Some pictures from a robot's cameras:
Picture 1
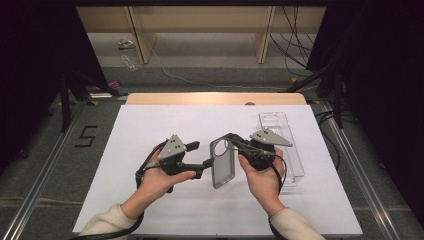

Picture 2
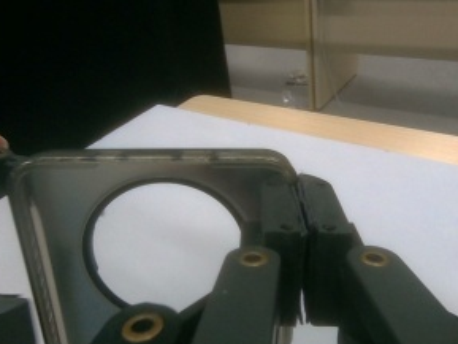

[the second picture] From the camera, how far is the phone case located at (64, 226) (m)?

0.137 m

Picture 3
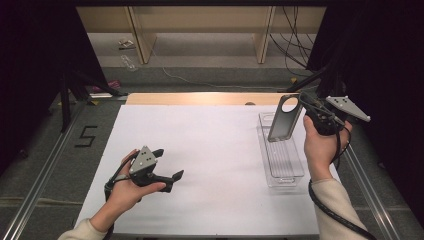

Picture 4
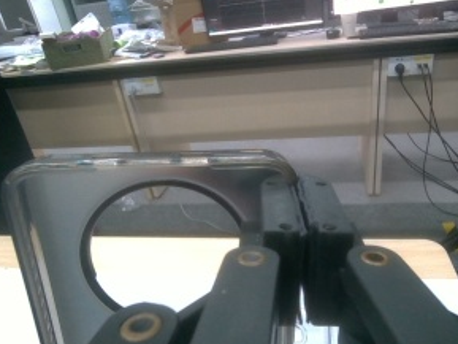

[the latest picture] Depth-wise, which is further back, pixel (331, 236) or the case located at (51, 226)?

the case located at (51, 226)

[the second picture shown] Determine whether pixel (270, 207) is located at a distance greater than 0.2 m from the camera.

no

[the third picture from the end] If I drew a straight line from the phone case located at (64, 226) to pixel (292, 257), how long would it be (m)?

0.098 m

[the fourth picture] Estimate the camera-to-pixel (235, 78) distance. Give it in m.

1.571 m

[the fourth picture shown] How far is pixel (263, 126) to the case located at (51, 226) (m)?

1.559 m

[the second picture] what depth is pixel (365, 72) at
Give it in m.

2.180 m

